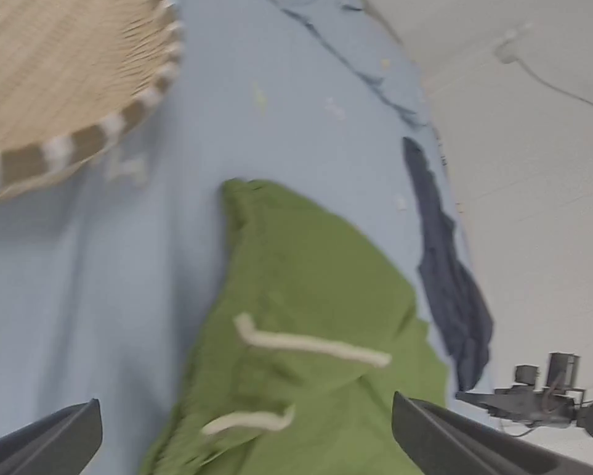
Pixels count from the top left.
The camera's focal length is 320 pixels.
Prompt: Depth estimate for the surface at [494, 305], please.
Response: It's roughly 94.4 cm from the lens.

Prompt: What depth does the camera see the surface at [341, 429] at?
Response: Around 27.3 cm.

Prompt: Could you work out the distance between the surface at [379, 100] and the surface at [454, 297]?
Response: approx 51.0 cm

Prompt: Along the optical axis, what's the offset from the surface at [454, 297] to the surface at [379, 100]?
Response: The surface at [379, 100] sits 13.1 cm further back.

Prompt: Say which is more distant from the camera: the surface at [532, 202] or the surface at [121, 220].
Response: I'd go with the surface at [532, 202].

